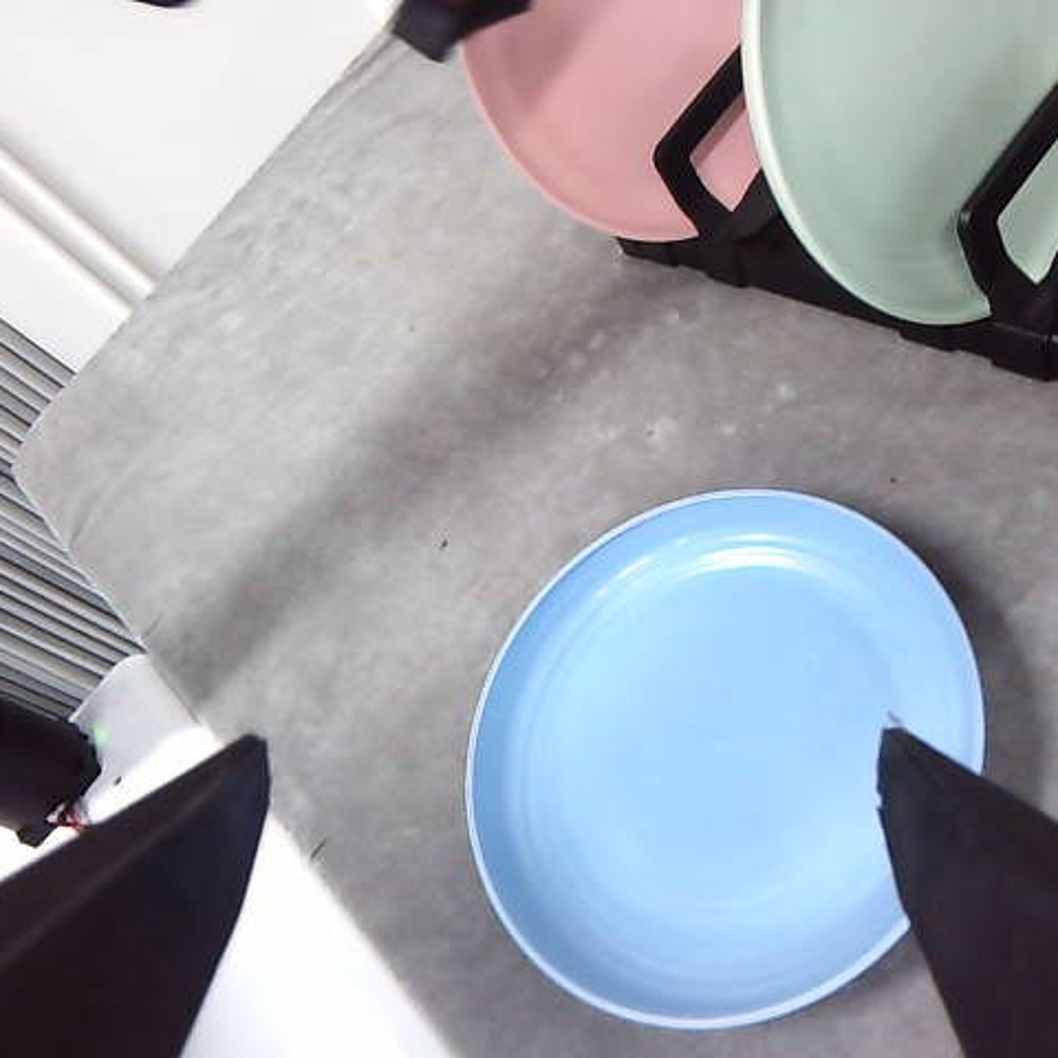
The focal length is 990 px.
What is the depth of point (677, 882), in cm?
35.3
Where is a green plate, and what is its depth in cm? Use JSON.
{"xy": [887, 104], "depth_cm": 37.1}
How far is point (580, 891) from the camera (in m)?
0.366
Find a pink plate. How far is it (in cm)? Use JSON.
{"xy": [583, 82], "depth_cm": 49.1}
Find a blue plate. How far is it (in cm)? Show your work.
Pixel: (691, 699)
Edge pixels: (602, 1009), (833, 506)
Apparent span = √((833 − 602)² + (1009 − 506)²) = 554 px
Actual span ≈ 19.6 cm
Depth = focal length × actual span ÷ apparent span = 990 × 19.6 ÷ 554 = 35.0 cm
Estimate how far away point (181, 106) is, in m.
1.415
